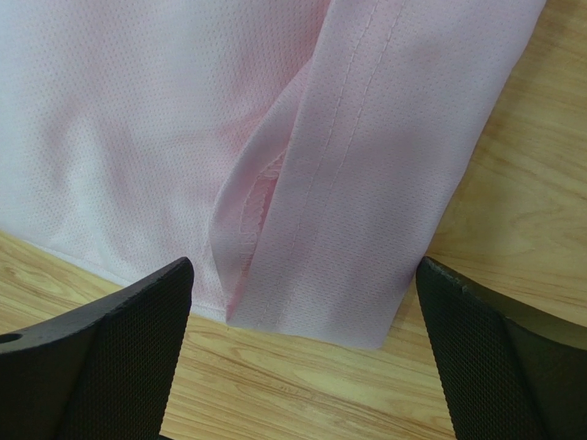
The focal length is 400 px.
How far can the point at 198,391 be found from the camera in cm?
20.0

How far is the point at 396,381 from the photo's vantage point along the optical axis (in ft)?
0.568

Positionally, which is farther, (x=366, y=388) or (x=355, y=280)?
(x=366, y=388)

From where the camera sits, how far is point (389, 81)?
11.7 cm

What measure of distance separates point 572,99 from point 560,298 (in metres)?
0.073

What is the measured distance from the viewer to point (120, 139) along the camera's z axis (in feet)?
0.506

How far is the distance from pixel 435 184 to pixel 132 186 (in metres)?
0.116

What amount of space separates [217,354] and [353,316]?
0.243 ft

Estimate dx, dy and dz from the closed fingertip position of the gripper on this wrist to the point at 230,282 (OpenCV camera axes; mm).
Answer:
(-29, 7, 3)

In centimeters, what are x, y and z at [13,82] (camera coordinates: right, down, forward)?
(-10.8, -5.3, 15.4)

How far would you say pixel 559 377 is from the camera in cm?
6.4

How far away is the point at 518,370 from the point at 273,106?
0.330 feet

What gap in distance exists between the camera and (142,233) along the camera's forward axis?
16.5cm

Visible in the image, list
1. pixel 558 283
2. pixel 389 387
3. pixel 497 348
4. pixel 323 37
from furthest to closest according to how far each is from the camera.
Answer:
pixel 389 387
pixel 558 283
pixel 323 37
pixel 497 348

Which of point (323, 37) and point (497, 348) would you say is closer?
point (497, 348)

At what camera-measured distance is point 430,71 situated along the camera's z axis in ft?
0.374

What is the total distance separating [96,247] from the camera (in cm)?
17.3

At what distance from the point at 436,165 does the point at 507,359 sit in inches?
2.58

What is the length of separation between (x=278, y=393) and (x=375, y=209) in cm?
11.0

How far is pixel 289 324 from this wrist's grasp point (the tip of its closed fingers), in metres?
0.026

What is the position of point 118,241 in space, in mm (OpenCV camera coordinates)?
(-73, 9, 168)

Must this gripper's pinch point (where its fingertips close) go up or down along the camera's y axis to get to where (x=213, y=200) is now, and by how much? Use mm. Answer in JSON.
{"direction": "up", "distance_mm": 24}

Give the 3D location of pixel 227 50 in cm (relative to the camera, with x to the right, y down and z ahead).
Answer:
(-2.2, -5.7, 13.3)

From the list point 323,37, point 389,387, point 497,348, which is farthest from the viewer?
point 389,387

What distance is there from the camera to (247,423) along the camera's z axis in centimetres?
20.1

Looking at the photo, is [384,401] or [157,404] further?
[384,401]

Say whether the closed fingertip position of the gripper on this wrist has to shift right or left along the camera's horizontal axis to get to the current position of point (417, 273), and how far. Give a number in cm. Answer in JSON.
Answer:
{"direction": "right", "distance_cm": 4.2}
